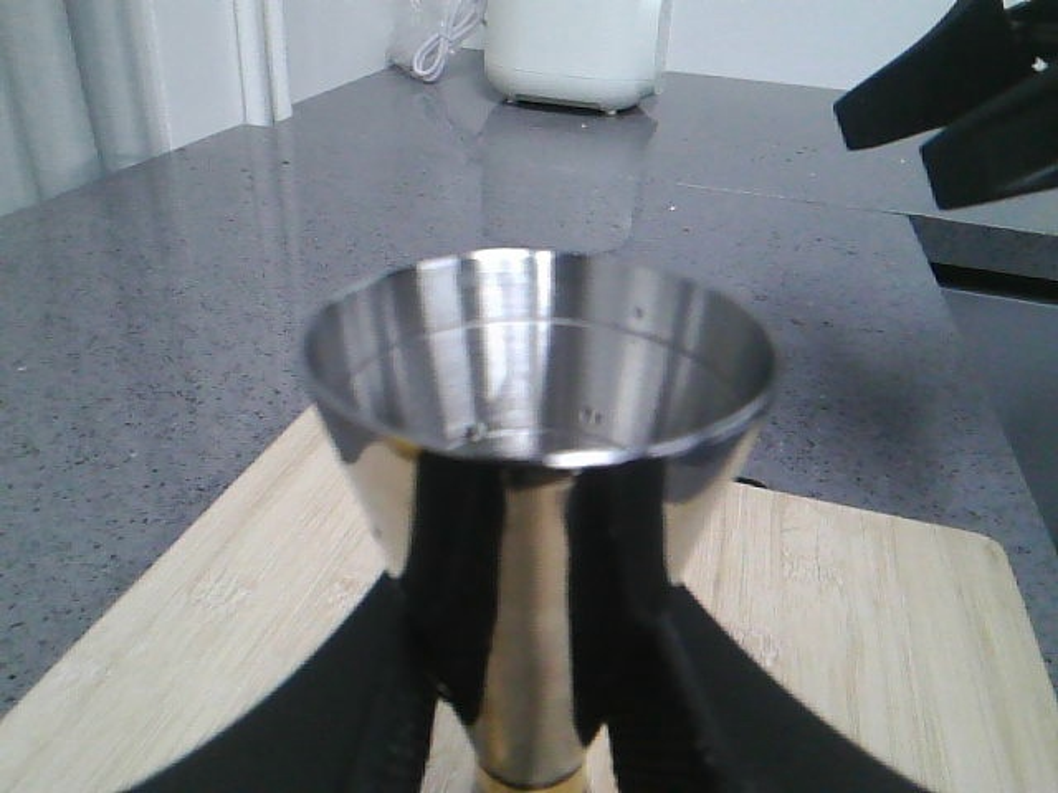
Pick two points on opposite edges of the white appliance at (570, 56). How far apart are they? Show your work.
Actual size ≈ 21.0 cm
Opposite edges: (485, 56), (663, 56)
Size in pixels = 663 − 485 = 178 px
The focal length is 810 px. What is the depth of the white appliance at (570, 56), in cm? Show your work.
Distance from the camera = focal length × actual size / size in pixels = 810 × 21.0 / 178 = 95.6 cm
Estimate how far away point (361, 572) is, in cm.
26.8
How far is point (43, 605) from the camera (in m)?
0.269
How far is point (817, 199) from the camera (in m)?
0.738
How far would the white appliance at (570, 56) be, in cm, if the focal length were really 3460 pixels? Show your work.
Distance from the camera = focal length × actual size / size in pixels = 3460 × 21.0 / 178 = 408.2 cm
